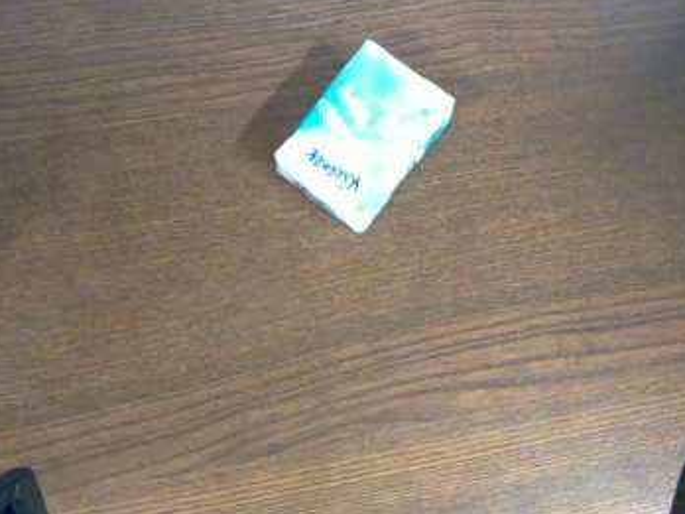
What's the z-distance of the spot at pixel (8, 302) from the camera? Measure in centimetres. 29.9 centimetres
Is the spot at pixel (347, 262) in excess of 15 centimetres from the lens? Yes
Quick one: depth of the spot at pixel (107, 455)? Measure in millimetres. 284 millimetres
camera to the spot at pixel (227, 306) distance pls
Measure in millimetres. 303 millimetres
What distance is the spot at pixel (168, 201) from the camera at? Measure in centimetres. 31.4 centimetres
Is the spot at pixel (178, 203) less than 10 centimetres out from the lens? No
